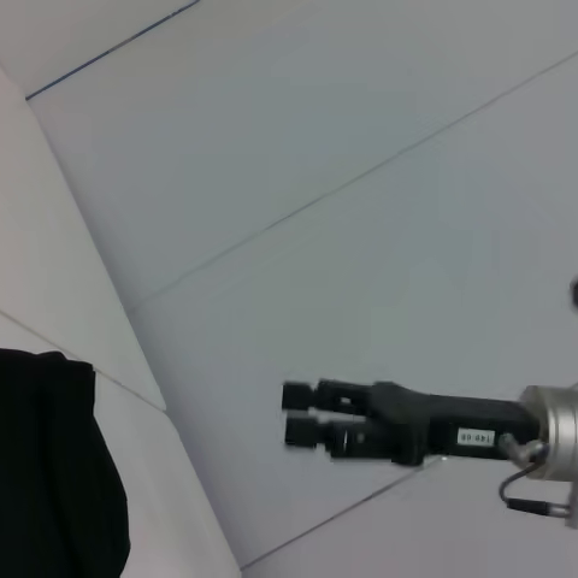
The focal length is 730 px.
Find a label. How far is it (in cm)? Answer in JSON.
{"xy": [482, 438], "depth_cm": 47.4}
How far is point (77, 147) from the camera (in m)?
1.06
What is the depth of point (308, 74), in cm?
101.3
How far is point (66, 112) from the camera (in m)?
1.08
